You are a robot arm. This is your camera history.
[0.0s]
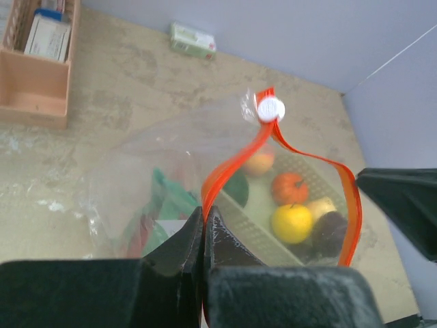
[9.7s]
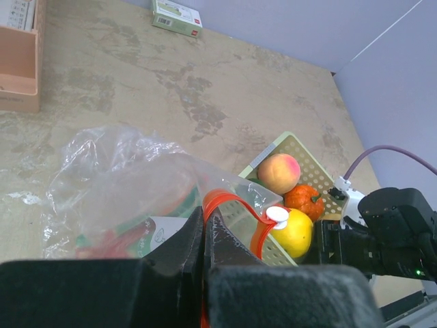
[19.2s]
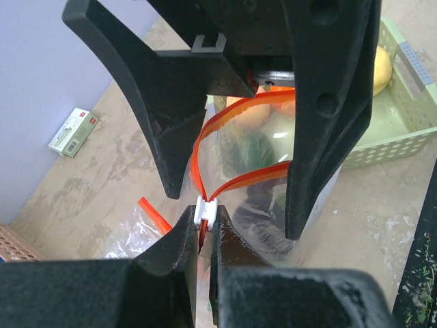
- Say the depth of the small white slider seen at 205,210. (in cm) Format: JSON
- {"answer_cm": 12.6}
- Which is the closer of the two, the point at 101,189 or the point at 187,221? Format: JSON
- {"answer": "point at 187,221"}
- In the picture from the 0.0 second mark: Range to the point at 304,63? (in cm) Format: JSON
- {"answer_cm": 81.6}
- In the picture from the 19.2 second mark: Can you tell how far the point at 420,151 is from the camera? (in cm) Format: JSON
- {"answer_cm": 36.9}
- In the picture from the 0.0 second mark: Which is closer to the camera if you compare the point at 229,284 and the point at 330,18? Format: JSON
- {"answer": "point at 229,284"}
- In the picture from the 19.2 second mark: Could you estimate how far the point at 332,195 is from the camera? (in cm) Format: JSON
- {"answer_cm": 39.2}
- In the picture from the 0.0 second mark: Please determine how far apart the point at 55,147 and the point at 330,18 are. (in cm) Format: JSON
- {"answer_cm": 70.1}
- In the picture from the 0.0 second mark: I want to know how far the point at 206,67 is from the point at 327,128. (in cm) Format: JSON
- {"answer_cm": 41.0}
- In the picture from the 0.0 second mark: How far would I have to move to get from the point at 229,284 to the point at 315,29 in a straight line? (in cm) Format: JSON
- {"answer_cm": 81.7}
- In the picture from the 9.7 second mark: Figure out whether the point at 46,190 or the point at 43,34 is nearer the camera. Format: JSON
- {"answer": "point at 46,190"}
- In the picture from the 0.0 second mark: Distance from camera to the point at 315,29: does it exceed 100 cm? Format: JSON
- {"answer": false}
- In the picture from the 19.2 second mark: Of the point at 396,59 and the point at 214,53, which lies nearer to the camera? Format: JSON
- {"answer": "point at 214,53"}
